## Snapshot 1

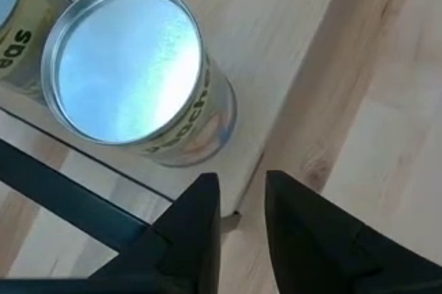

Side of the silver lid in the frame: left.
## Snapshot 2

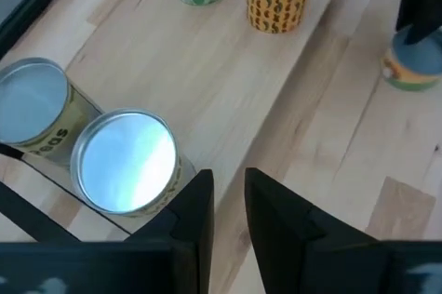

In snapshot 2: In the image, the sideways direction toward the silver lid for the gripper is left.
